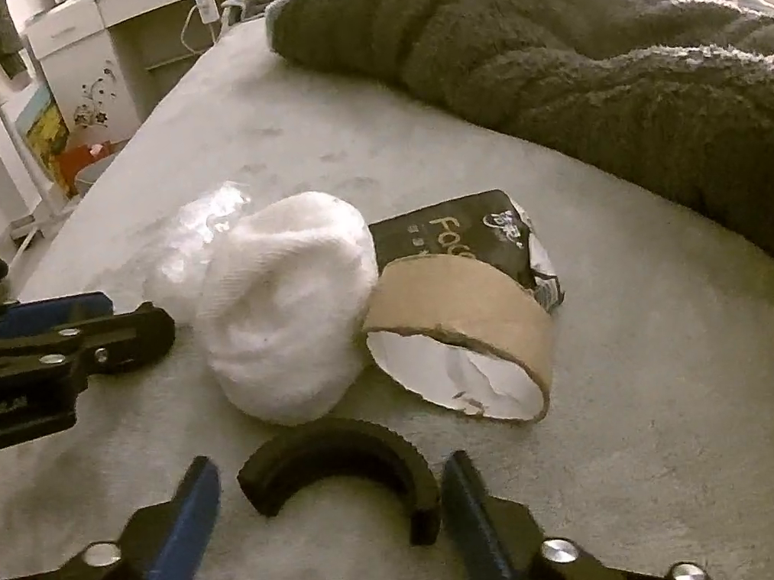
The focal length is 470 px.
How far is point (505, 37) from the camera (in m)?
0.233
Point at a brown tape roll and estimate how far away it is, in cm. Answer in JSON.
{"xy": [455, 301], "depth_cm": 10.6}
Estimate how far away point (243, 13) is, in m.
0.891
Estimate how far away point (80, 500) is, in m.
0.133
